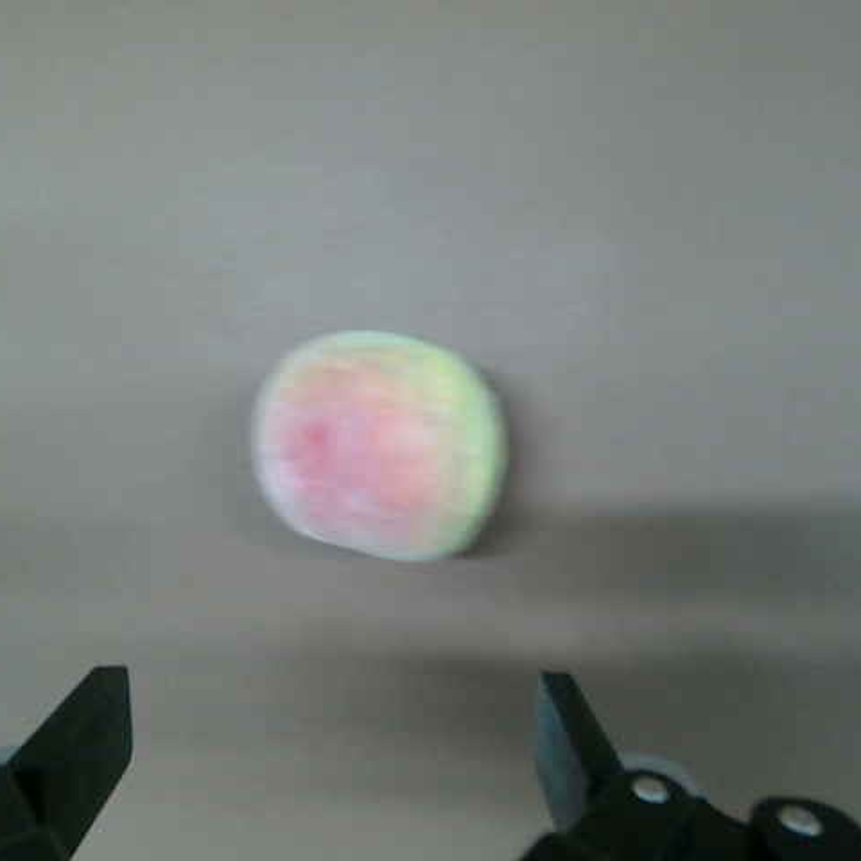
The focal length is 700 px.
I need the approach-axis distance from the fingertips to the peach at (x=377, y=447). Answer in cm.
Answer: About 4 cm, forward only.
